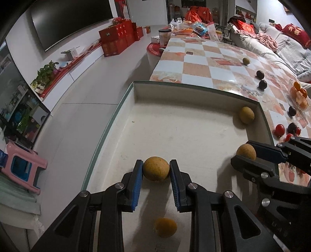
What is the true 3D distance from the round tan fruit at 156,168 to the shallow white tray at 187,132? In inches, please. About 2.8in
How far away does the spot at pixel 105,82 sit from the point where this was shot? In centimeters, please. About 121.8cm
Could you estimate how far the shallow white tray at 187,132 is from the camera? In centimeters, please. About 15.2cm
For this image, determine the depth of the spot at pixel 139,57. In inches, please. About 58.0in
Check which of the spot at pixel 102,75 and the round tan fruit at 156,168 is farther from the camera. The spot at pixel 102,75
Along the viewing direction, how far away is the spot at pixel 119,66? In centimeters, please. About 138.5cm
